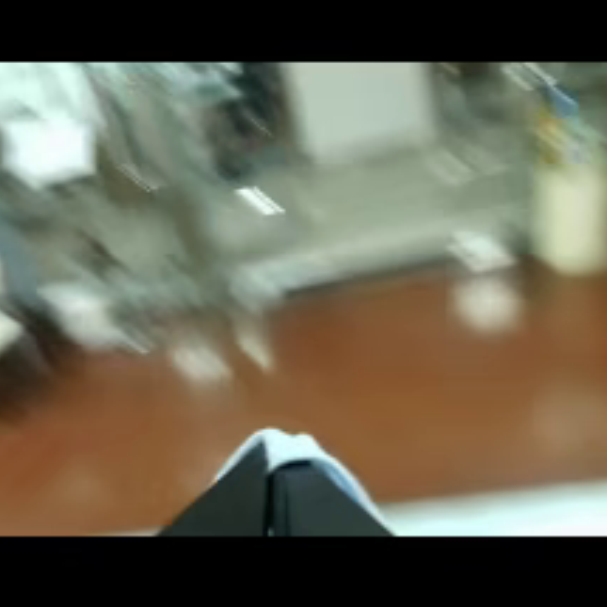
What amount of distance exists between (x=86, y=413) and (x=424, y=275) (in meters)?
0.623

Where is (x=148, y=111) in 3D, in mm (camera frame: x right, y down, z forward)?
(-246, -304, 1027)

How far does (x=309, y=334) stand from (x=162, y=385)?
258mm

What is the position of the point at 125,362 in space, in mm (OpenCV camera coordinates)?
(-319, 106, 1141)

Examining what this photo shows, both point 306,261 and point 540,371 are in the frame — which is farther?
point 306,261

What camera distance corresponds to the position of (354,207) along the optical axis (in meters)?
1.310

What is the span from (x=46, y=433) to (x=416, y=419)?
1.944 ft

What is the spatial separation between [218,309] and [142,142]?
33.0 cm

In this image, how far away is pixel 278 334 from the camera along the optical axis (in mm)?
1101

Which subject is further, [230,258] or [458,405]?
[230,258]

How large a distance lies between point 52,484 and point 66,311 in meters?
0.430

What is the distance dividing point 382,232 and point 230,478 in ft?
3.577

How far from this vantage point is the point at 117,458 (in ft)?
3.051

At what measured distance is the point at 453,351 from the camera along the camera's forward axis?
3.144ft

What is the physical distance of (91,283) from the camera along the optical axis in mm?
1235

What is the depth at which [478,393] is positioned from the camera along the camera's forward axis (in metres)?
0.875

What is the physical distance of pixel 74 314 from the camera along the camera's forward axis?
1.253 m

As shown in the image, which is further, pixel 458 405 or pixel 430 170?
pixel 430 170

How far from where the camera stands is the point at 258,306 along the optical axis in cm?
119.3

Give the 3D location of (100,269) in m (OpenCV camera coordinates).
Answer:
(-0.388, -0.065, 1.219)

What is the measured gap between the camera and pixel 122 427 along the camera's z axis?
3.247 feet
